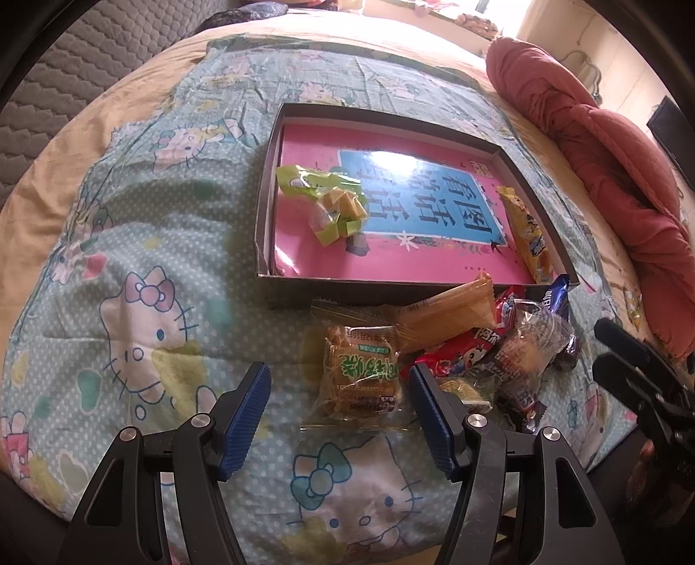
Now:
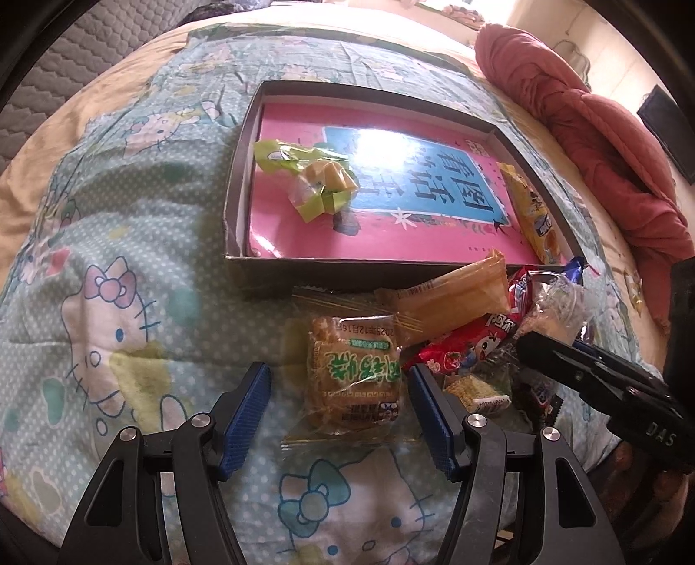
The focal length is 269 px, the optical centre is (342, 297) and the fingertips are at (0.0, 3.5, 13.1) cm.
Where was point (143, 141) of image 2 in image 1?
[171, 156]
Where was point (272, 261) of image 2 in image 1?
[295, 280]
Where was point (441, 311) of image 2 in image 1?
[434, 325]
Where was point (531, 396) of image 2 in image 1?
[514, 401]
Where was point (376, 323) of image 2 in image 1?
[380, 332]
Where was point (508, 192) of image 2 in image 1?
[506, 214]
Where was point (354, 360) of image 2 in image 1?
[361, 361]
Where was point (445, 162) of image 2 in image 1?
[450, 185]
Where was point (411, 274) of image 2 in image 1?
[410, 293]
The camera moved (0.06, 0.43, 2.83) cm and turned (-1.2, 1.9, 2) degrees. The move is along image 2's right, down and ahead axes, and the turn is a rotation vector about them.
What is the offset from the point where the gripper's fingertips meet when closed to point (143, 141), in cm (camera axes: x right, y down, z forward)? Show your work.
In image 1: (171, 156)
Lens distortion: too large to triangulate
Depth ≈ 15.9 cm
Right of the camera ≈ -17.8 cm
Down from the camera ≈ -14.0 cm
From the fingertips = (right, down, depth) − fingertips = (-17.8, -14.0, 15.9) − (0.0, 3.5, 13.1) = (-17.8, -17.5, 2.8) cm
If I closed now, would that point be between the fingertips? no
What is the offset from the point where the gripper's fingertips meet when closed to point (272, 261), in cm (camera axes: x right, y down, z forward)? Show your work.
In image 1: (295, 280)
Lens distortion: small
Without the rotation = (295, 280) rotated by (1.2, -1.9, -2) degrees = (285, 276)
Disparity in y = 276 − 261 = 15 px
Pixels from centre = 276 − 297 = -21 px
Depth = (focal length × move down − pixels from centre × move ahead) ÷ disparity = (269 × 0.43 − (-21) × 2.83) ÷ 15 = (115.67 − (-59.43)) ÷ 15 = 175.1 ÷ 15 = 11.7 cm
Right of the camera = (x − centre x) × depth ÷ focal length = (272 − 342) × 11.7 ÷ 269 = -3.0 cm
Down from the camera = (y − centre y) × depth ÷ focal length = (261 − 297) × 11.7 ÷ 269 = -1.6 cm
From the fingertips = (right, down, depth) − fingertips = (-3.0, -1.6, 11.7) − (0.0, 3.5, 13.1) = (-3.0, -5.1, -1.4) cm
If I closed now, would that point be between the fingertips? no
